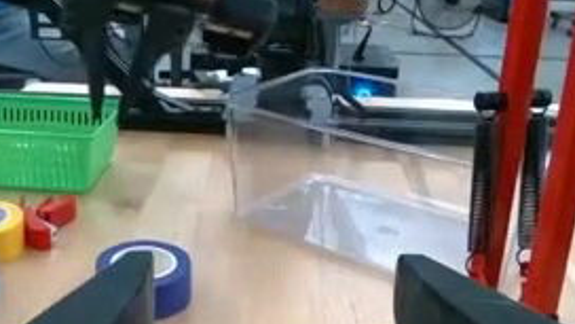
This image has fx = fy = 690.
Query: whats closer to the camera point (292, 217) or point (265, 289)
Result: Point (265, 289).
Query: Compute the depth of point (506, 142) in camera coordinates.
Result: 28.4 centimetres.
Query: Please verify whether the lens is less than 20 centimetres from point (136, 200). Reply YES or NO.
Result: NO.
